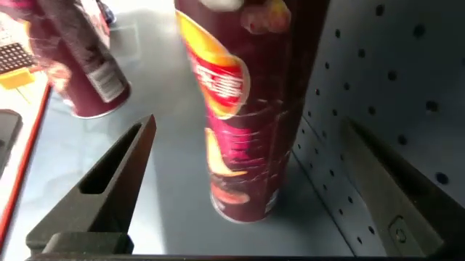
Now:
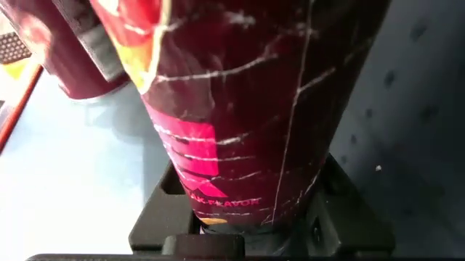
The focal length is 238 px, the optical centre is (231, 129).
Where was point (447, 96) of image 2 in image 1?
[344, 99]
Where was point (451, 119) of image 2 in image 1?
[347, 113]
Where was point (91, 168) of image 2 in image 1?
hidden
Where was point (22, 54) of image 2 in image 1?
[13, 65]
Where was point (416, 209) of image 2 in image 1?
[339, 169]
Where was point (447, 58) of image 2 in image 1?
[341, 78]
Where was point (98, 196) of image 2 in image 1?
hidden
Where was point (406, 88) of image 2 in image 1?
[326, 94]
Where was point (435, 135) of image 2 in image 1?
[342, 122]
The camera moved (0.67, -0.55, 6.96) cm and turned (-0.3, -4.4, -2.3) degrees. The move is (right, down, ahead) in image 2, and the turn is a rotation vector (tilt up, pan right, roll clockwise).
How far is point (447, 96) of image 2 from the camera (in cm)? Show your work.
Same point in image 1: (344, 99)
Lens distortion: small
Without the rotation = (344, 99) rotated by (0.3, 4.4, 2.3) degrees = (369, 102)
Parallax in x = 369 - 447 = -78 px
Pixels from centre = 369 - 231 = 138 px
Depth = (focal length * move right - pixels from centre * move ahead) / parallax = (238 * 0.67 - 138 * 6.96) / (-78) = (159.46 - 960.48) / (-78) = -801.02 / (-78) = 10.3 cm
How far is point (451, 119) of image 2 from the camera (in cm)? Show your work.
Same point in image 1: (347, 113)
Lens distortion: small
Without the rotation = (347, 113) rotated by (0.3, 4.4, 2.3) degrees = (371, 116)
Parallax in x = 371 - 451 = -80 px
Pixels from centre = 371 - 231 = 140 px
Depth = (focal length * move right - pixels from centre * move ahead) / parallax = (238 * 0.67 - 140 * 6.96) / (-80) = (159.46 - 974.4) / (-80) = -814.94 / (-80) = 10.2 cm
